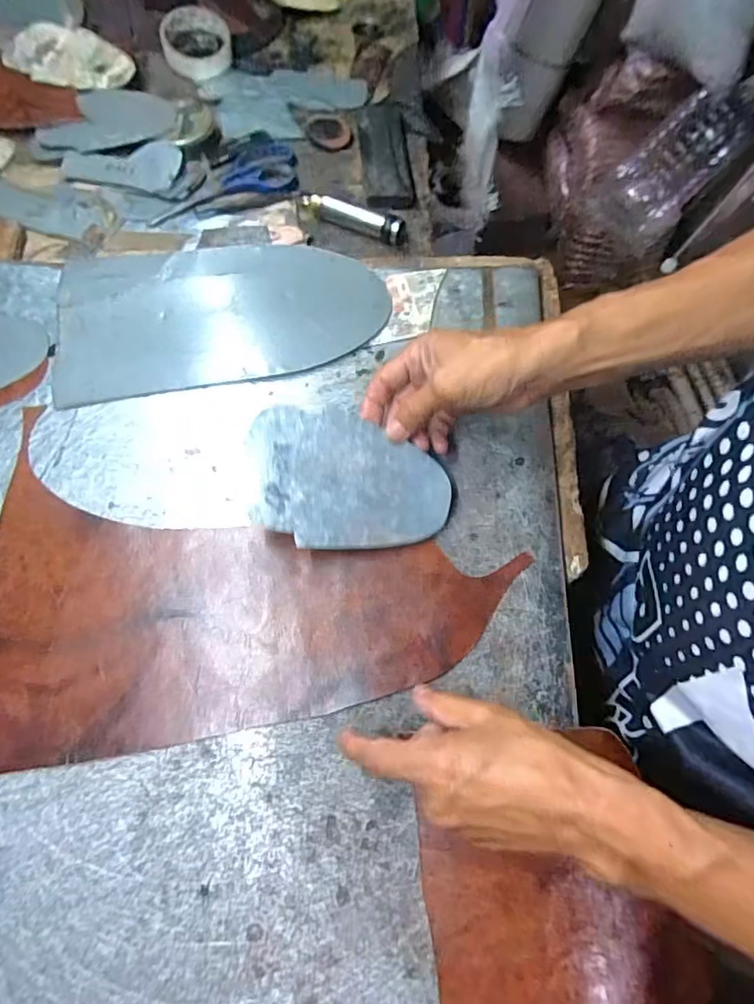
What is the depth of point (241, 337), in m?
0.520
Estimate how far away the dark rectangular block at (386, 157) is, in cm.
63.8
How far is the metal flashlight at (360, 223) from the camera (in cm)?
58.7
